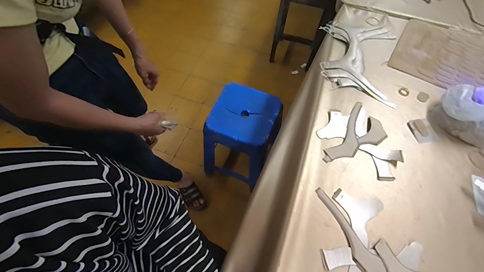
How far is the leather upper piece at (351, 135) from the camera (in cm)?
53.9
